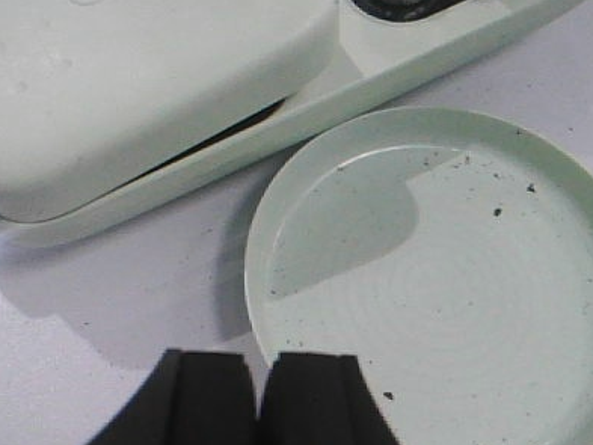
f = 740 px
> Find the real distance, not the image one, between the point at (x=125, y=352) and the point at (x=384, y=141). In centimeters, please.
16.6
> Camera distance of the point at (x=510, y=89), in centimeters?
41.4
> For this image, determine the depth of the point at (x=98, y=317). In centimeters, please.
33.9
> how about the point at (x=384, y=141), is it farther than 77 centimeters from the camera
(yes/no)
No.
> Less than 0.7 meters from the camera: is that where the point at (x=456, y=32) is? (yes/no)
Yes.
